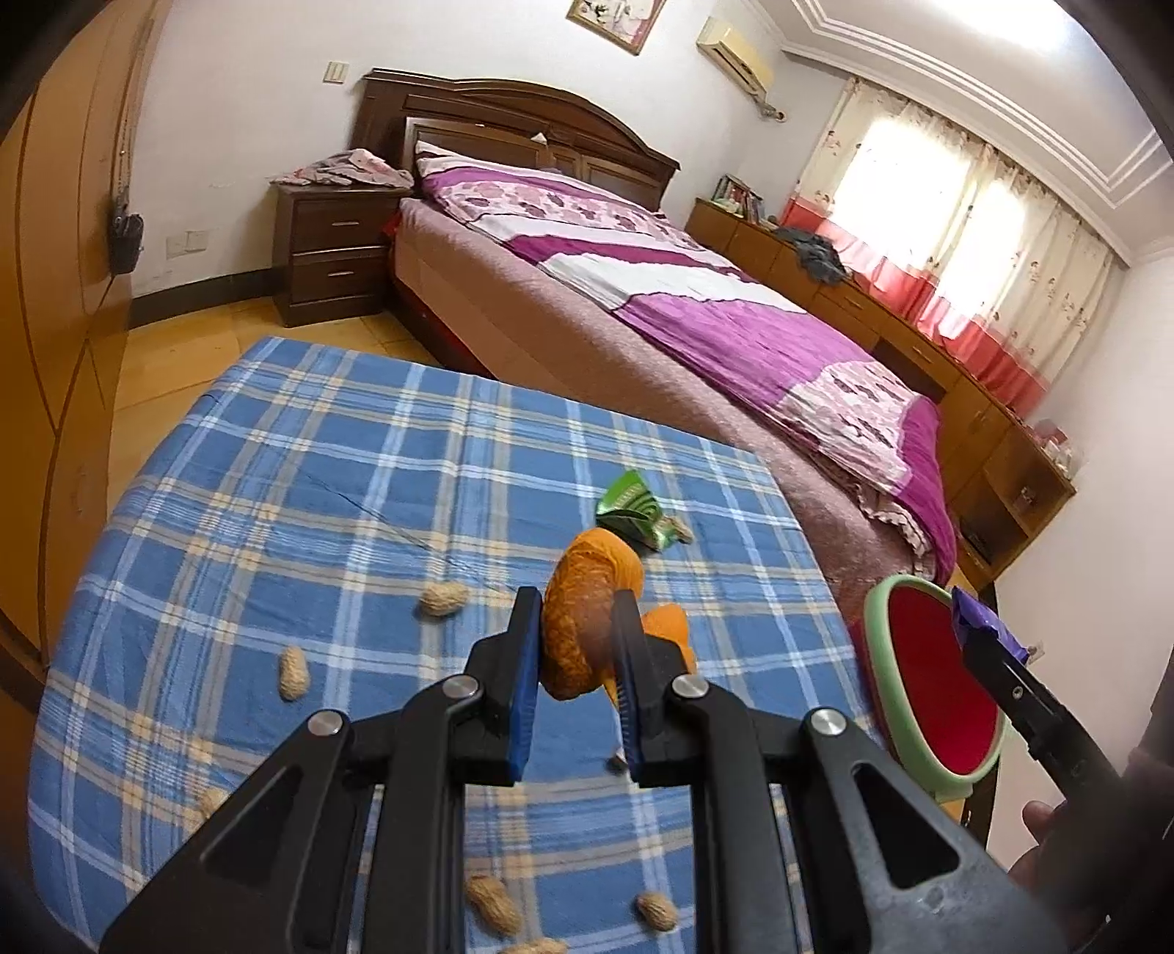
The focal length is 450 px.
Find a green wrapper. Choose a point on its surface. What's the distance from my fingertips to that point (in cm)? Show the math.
Where the fingertips would meet: pixel (581, 602), depth ≈ 13.1 cm
Green wrapper: pixel (629, 511), depth ≈ 31.0 cm
Ahead = object depth − fingertip depth = 31.0 − 13.1 = 17.9 cm
Right of the fingertips ≈ 3.3 cm
Down from the fingertips ≈ -1.6 cm
Straight-line distance = √(ahead² + right² + down²) = √(17.9² + 3.3² + (-1.6)²) = 18.3 cm
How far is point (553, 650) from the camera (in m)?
0.109
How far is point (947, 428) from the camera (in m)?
2.141
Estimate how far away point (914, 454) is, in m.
0.910
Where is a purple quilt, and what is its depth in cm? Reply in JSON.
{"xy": [682, 299], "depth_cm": 108.5}
